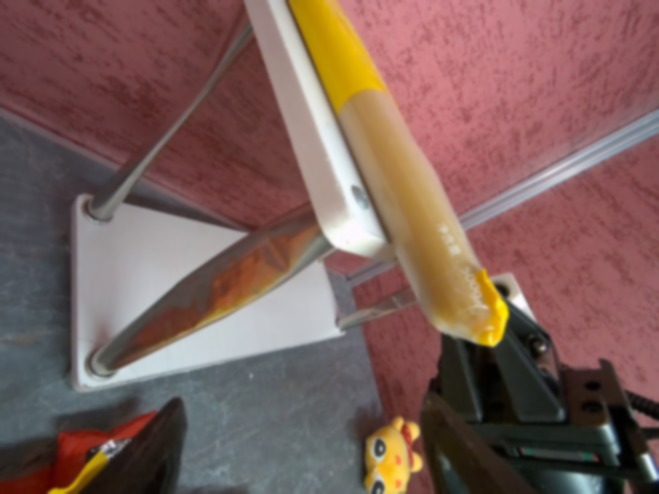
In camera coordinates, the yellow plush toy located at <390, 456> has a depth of 0.585 m.
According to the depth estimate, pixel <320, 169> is 0.129 m from the camera.
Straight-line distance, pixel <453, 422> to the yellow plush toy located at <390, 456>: 0.615 m.
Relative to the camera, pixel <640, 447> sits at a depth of 0.137 m.
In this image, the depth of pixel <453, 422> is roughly 0.082 m.
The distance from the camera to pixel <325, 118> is 0.145 m.
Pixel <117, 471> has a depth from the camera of 0.061 m.
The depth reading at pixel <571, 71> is 0.520 m.
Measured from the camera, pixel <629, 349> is 0.622 m away.
